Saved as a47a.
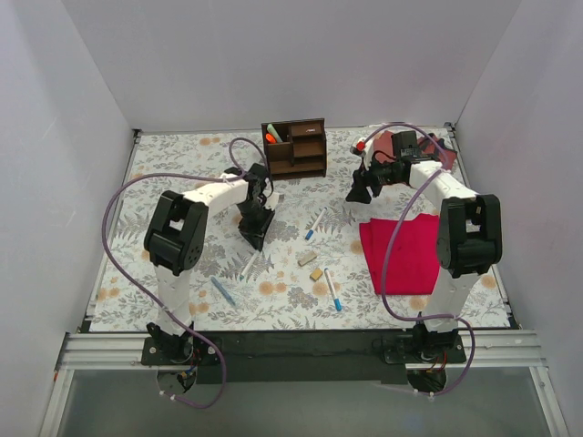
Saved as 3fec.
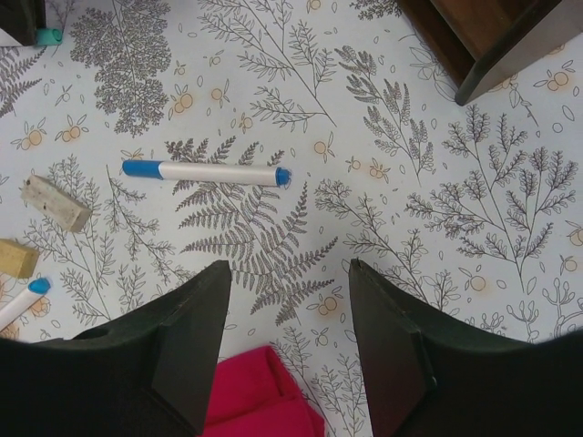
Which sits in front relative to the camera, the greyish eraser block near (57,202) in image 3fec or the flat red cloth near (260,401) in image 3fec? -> The flat red cloth.
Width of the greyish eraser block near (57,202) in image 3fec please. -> Around 0.022 m.
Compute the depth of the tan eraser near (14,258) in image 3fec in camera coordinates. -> Around 0.265 m.
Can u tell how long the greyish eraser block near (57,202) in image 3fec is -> Around 0.057 m.
